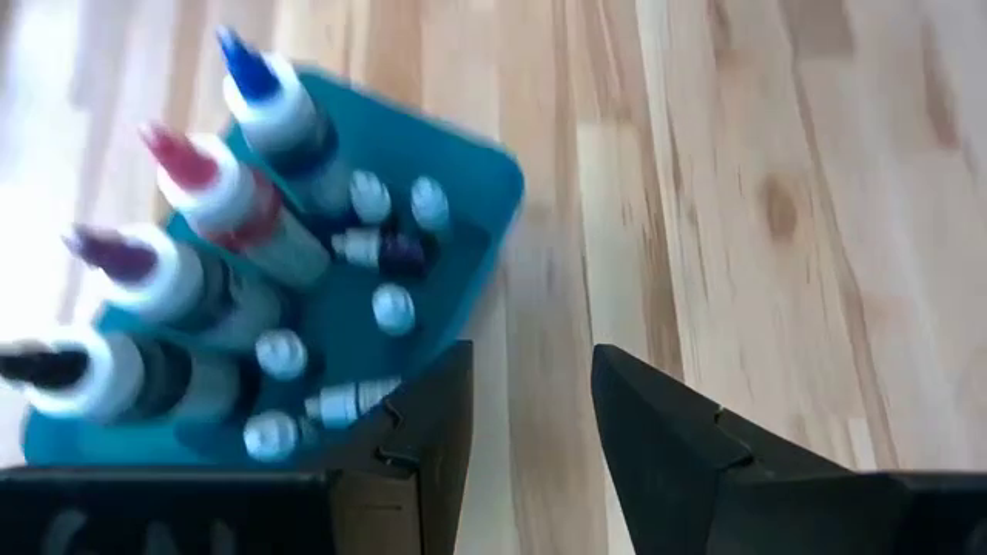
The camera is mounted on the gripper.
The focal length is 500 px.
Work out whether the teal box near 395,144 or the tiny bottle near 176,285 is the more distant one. The teal box
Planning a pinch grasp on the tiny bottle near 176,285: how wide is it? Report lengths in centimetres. 2.9 centimeters
